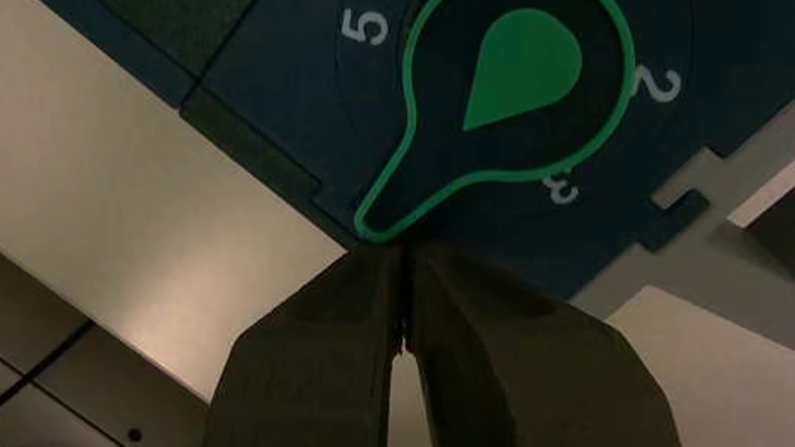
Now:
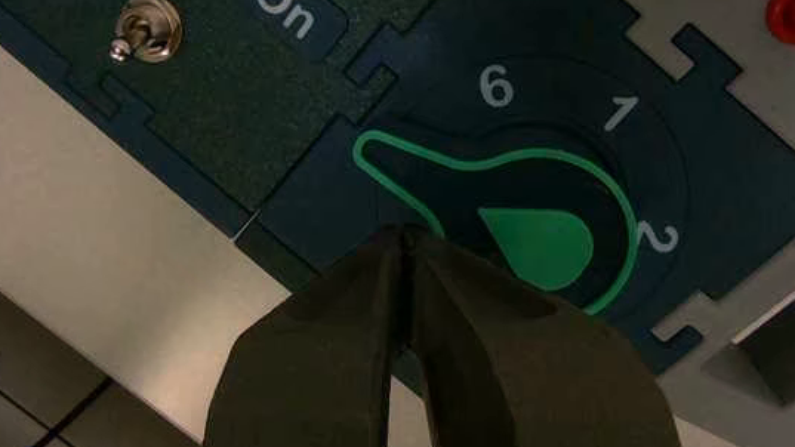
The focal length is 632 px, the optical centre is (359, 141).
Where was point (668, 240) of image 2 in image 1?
[669, 88]
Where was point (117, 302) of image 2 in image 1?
[79, 226]
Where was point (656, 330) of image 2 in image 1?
[655, 196]
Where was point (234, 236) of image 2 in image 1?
[179, 106]
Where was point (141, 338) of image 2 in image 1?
[106, 264]
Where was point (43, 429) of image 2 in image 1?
[17, 375]
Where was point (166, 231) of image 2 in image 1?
[127, 146]
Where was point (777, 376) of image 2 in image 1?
[792, 248]
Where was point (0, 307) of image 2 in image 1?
out of view
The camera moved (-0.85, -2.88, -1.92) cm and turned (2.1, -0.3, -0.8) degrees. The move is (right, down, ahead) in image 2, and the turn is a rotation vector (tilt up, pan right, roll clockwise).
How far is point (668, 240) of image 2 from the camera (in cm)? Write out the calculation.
Same point in image 1: (669, 88)
Lens distortion: small
With the camera's turn undone = (669, 88) rotated by (-2.1, 0.3, 0.8) degrees = (673, 116)
Disparity in y = 116 - 240 = -124 px
Pixels from centre = 116 - 141 = -25 px
Depth = (focal length * move down - pixels from centre * move ahead) / disparity = (632 * (-2.88) - (-25) * (-1.92)) / (-124) = (-1820.16 - 48) / (-124) = -1868.16 / (-124) = 15.1 cm
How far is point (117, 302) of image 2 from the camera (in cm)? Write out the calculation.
Same point in image 1: (79, 226)
Lens distortion: small
With the camera's turn undone = (79, 226) rotated by (-2.1, 0.3, 0.8) degrees = (80, 246)
Disparity in y = 246 - 302 = -56 px
Pixels from centre = 246 - 141 = 105 px
Depth = (focal length * move down - pixels from centre * move ahead) / disparity = (632 * (-2.88) - 105 * (-1.92)) / (-56) = (-1820.16 - (-201.6)) / (-56) = -1618.56 / (-56) = 28.9 cm
